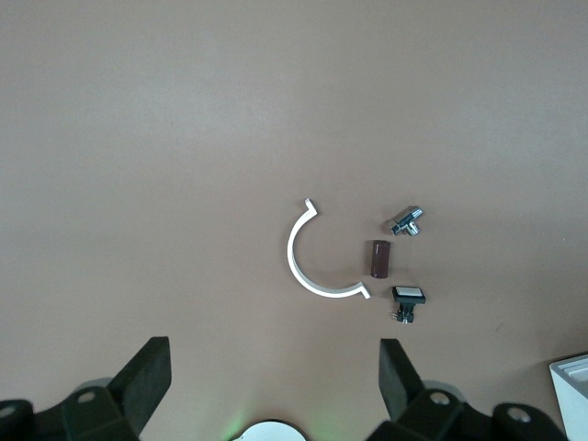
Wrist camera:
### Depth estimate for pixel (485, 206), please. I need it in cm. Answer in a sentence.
Pixel (485, 206) sits 59.3 centimeters from the camera.

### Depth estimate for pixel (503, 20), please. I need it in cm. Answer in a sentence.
Pixel (503, 20) sits 53.8 centimeters from the camera.

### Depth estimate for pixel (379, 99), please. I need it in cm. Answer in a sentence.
Pixel (379, 99) sits 57.3 centimeters from the camera.

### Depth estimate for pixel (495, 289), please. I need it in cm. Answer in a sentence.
Pixel (495, 289) sits 61.9 centimeters from the camera.

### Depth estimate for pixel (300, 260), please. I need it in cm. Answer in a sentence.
Pixel (300, 260) sits 63.4 centimeters from the camera.

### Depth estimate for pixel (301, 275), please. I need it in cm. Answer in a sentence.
Pixel (301, 275) sits 62.3 centimeters from the camera.

